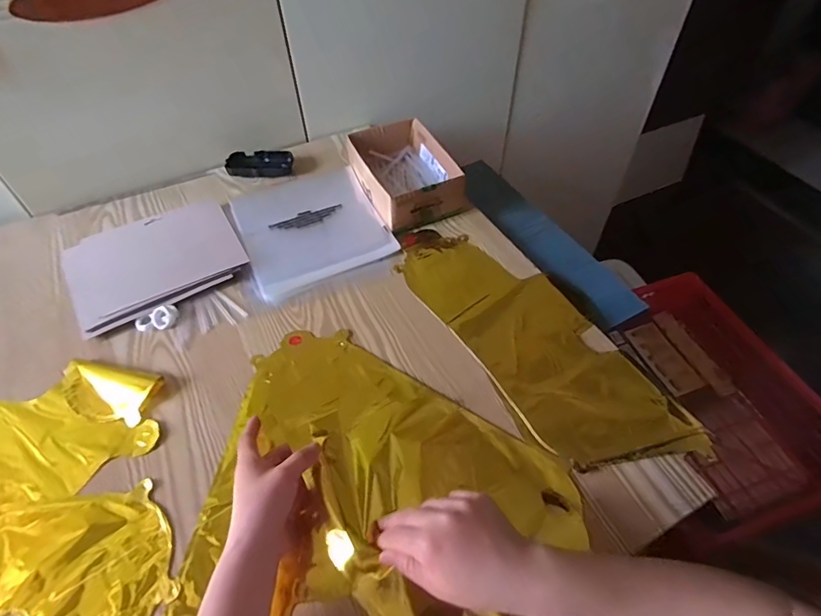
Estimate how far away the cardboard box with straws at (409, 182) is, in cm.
73.3
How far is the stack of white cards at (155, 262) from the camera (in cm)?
66.7
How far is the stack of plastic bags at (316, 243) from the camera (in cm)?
71.7
